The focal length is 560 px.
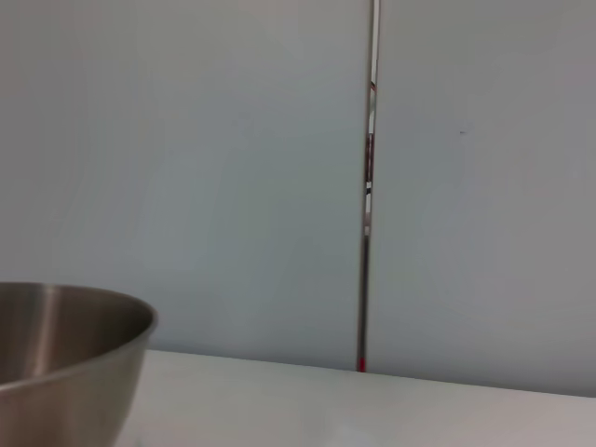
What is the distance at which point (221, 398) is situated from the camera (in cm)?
44.5

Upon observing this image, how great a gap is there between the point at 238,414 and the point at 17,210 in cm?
34.8

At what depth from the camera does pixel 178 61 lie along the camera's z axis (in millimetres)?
536

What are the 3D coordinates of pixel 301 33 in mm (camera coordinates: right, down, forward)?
(-3, -172, 508)

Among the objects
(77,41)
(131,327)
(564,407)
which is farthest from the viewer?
(77,41)

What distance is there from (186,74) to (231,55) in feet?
0.157

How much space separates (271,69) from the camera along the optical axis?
1.700 feet

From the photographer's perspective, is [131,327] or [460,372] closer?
[131,327]

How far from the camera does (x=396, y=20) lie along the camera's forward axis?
489mm

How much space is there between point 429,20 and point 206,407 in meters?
0.364

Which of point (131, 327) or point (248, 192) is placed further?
point (248, 192)

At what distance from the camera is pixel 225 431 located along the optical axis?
1.265ft

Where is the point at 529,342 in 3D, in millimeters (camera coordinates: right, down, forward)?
(198, 103, 500)

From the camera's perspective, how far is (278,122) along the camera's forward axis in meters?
0.523

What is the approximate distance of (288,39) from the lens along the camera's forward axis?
1.677 feet

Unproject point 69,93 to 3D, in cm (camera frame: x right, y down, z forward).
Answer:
(-23.4, -13.1, 56.7)

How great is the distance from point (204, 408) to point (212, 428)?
0.037 m

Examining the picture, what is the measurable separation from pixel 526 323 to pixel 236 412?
0.263 metres

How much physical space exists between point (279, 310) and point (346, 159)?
0.521 ft

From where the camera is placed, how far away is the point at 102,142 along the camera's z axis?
564 mm

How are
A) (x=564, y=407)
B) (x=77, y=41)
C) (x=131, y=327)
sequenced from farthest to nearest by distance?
(x=77, y=41) > (x=564, y=407) > (x=131, y=327)

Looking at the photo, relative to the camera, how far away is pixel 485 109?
48.5 cm

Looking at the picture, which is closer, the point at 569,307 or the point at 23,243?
the point at 569,307
